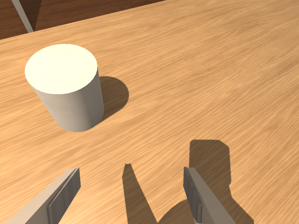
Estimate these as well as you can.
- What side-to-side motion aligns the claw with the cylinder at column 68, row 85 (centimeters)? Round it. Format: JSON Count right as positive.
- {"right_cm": -5}
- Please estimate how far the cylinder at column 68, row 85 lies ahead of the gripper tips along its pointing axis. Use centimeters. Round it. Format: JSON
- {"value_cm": 5}
